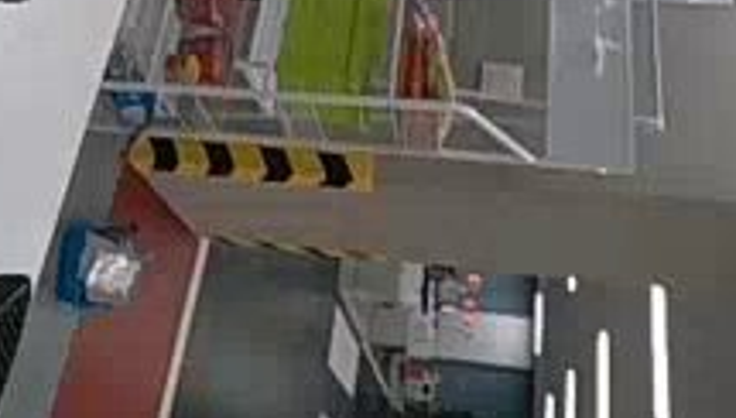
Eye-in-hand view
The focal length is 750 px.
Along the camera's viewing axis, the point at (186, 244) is 3.1m out.
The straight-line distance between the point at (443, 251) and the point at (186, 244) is 1.1m.
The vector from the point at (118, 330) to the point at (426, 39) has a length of 1.7m.
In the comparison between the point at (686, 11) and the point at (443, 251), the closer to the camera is the point at (686, 11).
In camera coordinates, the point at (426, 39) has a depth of 1.6m.
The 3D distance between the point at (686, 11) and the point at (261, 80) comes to 1.4m.
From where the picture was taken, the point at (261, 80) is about 2.1m away.
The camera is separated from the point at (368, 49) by 1.7m.
